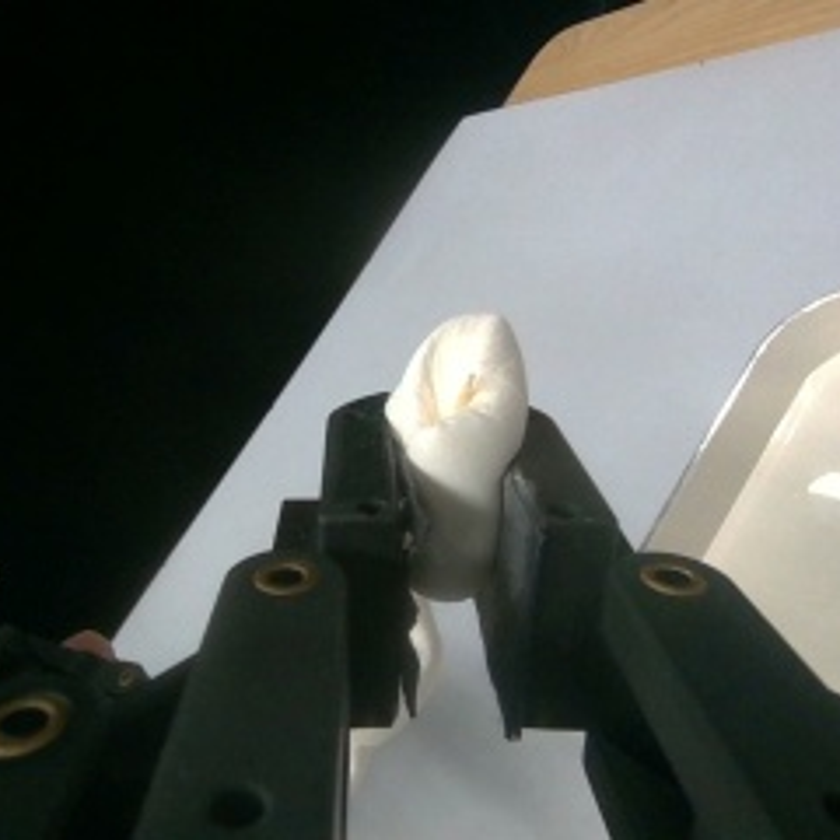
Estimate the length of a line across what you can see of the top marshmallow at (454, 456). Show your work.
Physical span ≈ 1.4 cm
Endpoints: (404, 456), (516, 456)
Span in pixels = 516 - 404 = 112 px
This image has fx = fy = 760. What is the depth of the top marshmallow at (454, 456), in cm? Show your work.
Distance from the camera = focal length × physical span / span in pixels = 760 × 1.4 / 112 = 9.5 cm
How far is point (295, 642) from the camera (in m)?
0.062
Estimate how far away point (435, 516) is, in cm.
9.3
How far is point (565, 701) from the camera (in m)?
0.082
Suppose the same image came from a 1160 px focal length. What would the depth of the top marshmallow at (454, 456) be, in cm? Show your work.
Distance from the camera = focal length × physical span / span in pixels = 1160 × 1.4 / 112 = 14.5 cm
